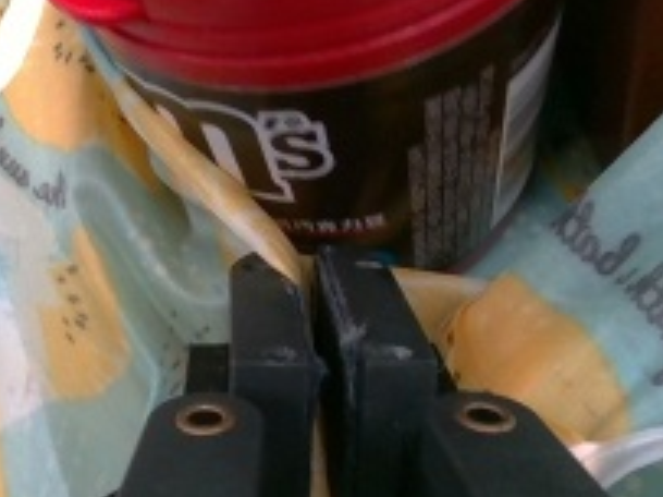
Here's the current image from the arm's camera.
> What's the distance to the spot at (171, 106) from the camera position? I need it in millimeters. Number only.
94
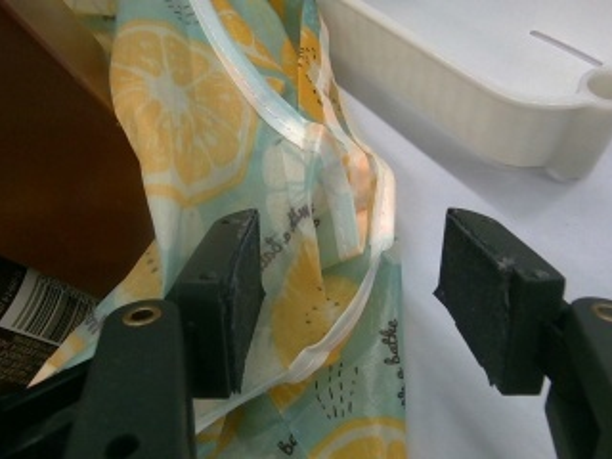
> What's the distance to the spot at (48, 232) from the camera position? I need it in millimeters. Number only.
113
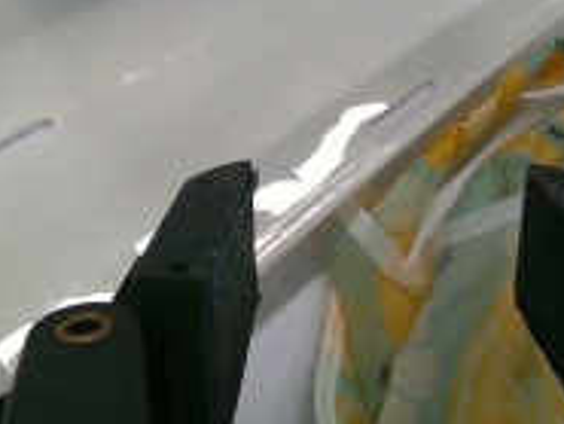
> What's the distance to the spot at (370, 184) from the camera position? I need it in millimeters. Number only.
183
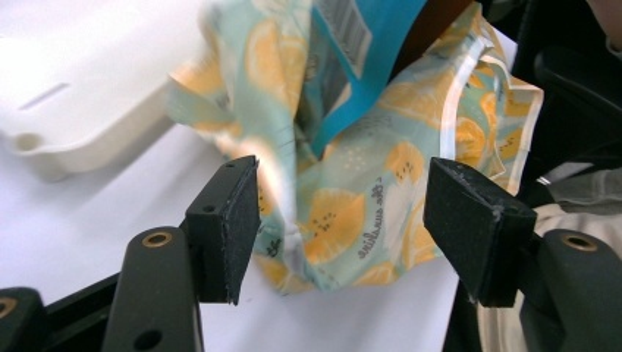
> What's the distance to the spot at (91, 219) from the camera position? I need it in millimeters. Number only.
209
